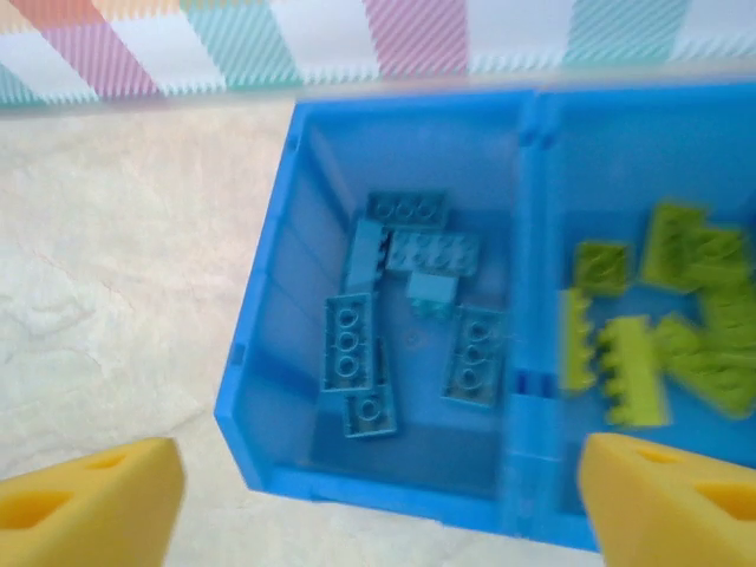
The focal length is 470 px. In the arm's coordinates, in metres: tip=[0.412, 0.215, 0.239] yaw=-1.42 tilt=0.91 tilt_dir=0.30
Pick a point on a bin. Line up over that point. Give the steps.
Bin: at (262, 366)
Spot straight below the gripper: (440, 485)
Error right in the picture ≈ -0.091 m
Error up in the picture ≈ 0.061 m
Picture right, in the arm's axes = (cos(yaw), sin(yaw)) = (cos(-1.42), sin(-1.42)) = (0.150, -0.989)
Picture up, in the arm's axes = (-sin(yaw), cos(yaw)) = (0.989, 0.150)
Move = error right * picture right + error up * picture up = -0.091 * (0.150, -0.989) + 0.061 * (0.989, 0.150) = (0.047, 0.099) m
Target = tip + move = (0.412, 0.215) + (0.047, 0.099) = (0.459, 0.314) m
Length of the move = sqrt(0.047^2 + 0.099^2) = 0.110 m
Lined up to begin with (within 0.02 m)? 0.110 >= 0.02, so no
